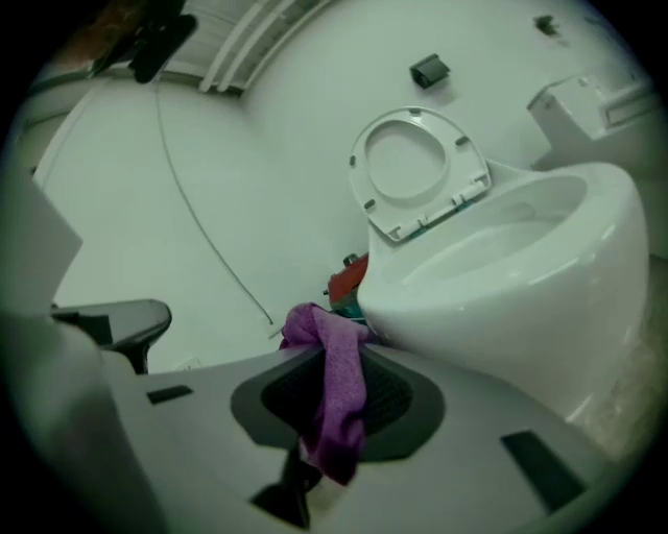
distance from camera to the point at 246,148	89.1 cm.
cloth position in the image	336,396
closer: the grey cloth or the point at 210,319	Not in view.
